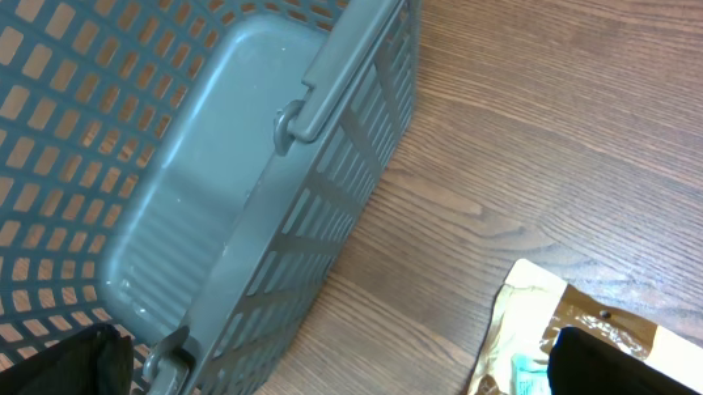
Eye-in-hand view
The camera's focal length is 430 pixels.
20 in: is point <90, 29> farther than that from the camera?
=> no
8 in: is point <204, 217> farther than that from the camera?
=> yes
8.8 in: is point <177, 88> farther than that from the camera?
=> yes
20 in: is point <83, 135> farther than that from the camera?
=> no
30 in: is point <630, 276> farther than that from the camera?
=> no
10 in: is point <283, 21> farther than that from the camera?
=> yes
